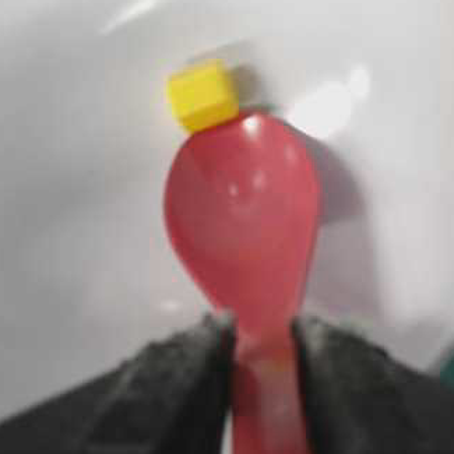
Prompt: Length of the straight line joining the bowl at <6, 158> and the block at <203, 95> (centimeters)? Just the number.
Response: 5.2

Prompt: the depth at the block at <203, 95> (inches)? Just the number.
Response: 8.7

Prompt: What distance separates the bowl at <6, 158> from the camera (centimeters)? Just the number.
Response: 22.5

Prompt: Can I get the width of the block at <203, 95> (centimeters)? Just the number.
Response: 1.6

